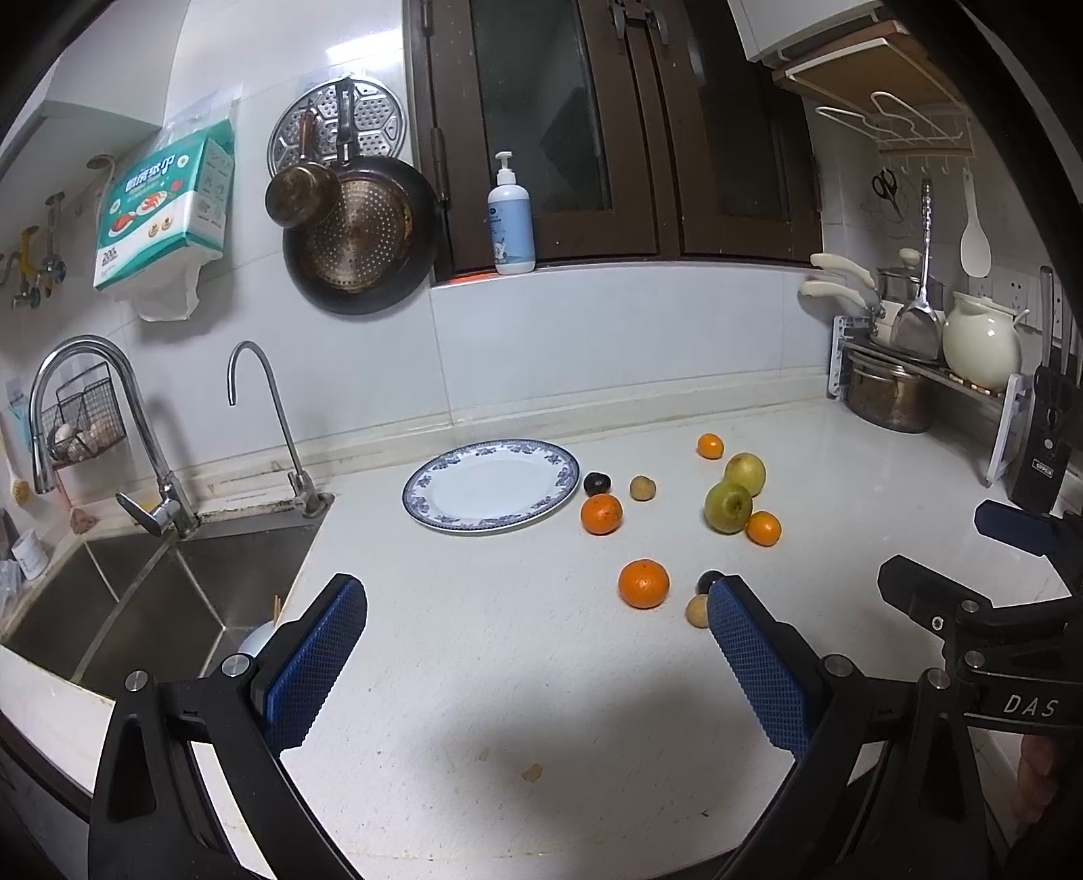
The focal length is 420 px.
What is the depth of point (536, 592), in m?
0.345
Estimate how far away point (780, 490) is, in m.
0.435
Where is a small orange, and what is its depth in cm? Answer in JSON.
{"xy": [644, 581], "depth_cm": 30.1}
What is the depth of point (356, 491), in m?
0.551
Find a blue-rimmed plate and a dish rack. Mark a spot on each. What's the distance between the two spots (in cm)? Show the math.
Blue-rimmed plate: at (498, 484), depth ≈ 52.0 cm
Dish rack: at (847, 331), depth ≈ 60.4 cm
Gap in the image plane ≈ 69.9 cm
Depth gap = 60.4 - 52.0 = 8.4 cm
Straight-line distance = √(gap in the image plane² + depth gap²) = √(69.9² + 8.4²) = 70.4 cm
